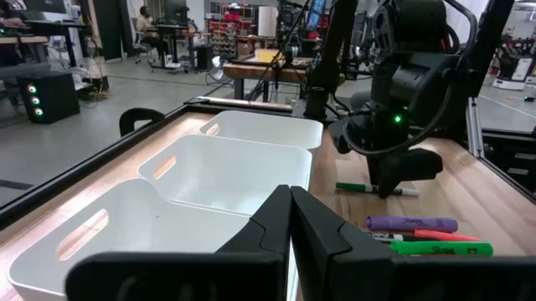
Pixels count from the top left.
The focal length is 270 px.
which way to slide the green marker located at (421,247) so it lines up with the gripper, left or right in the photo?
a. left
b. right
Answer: a. left
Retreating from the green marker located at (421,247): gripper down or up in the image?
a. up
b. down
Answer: a. up
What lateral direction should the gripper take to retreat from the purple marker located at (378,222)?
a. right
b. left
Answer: b. left
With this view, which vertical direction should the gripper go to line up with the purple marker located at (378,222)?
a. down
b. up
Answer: a. down
